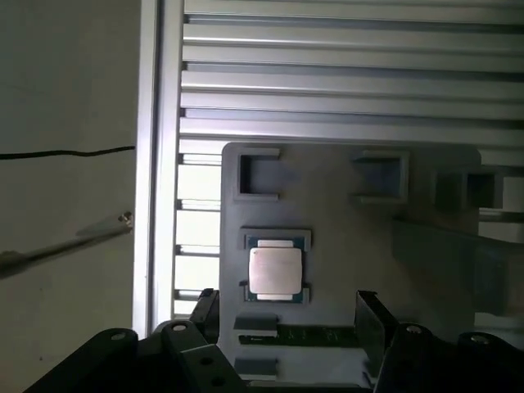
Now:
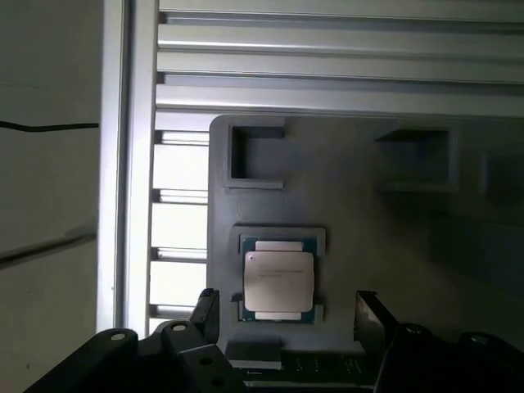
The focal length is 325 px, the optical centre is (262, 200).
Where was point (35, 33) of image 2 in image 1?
[45, 43]
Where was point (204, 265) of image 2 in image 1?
[217, 259]
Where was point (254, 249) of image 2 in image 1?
[256, 246]
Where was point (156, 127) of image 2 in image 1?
[180, 151]
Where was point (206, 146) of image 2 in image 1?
[219, 165]
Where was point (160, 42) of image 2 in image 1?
[182, 84]
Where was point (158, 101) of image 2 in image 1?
[181, 131]
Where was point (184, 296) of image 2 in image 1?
[201, 283]
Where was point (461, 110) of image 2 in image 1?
[416, 138]
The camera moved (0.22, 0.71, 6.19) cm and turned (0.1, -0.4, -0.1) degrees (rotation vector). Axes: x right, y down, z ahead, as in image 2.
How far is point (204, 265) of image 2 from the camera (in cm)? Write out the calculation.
Match in image 1: (217, 259)
Lens distortion: small
Corrected for the turn = (217, 259) rotated by (-0.1, 0.4, 0.1) degrees = (219, 259)
Shift in x = 219 - 204 = 15 px
Pixels from centre = 219 - 262 = -43 px
Depth = (focal length · move right - pixels from centre · move ahead) / shift = (325 · 0.22 - (-43) · 6.19) / 15 = (71.5 - (-266.17)) / 15 = 337.67 / 15 = 22.5 cm
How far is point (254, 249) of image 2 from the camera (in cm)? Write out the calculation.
Match in image 1: (256, 246)
Lens distortion: small
Corrected for the turn = (256, 246) rotated by (-0.1, 0.4, 0.1) degrees = (258, 247)
Shift in x = 258 - 254 = 4 px, too small to triangulate
Depth by eye ≈ 19.9 cm
